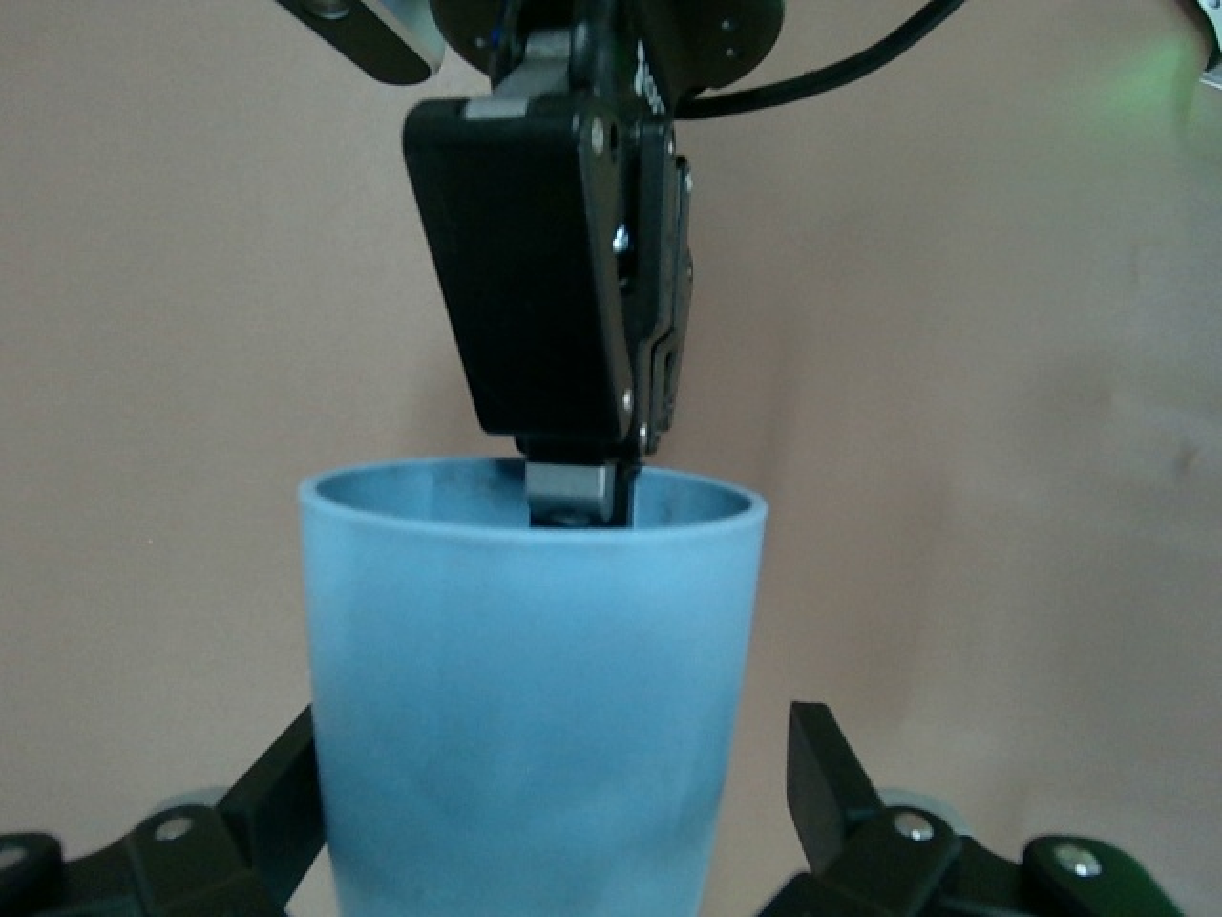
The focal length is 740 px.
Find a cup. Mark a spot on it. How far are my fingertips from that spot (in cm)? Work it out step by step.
Where the fingertips would meet: pixel (570, 746), depth: about 16.4 cm
Cup: pixel (527, 686), depth: about 10.8 cm
Ahead = object depth - fingertip depth = 10.8 - 16.4 = -5.6 cm
Right of the fingertips: about -0.3 cm
Down from the fingertips: about -3.0 cm
Straight-line distance = sqrt(ahead^2 + right^2 + down^2) = sqrt((-5.6)^2 + (-0.3)^2 + (-3.0)^2) = 6.4 cm
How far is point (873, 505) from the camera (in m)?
0.498
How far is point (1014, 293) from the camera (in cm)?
51.5
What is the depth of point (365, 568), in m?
0.109
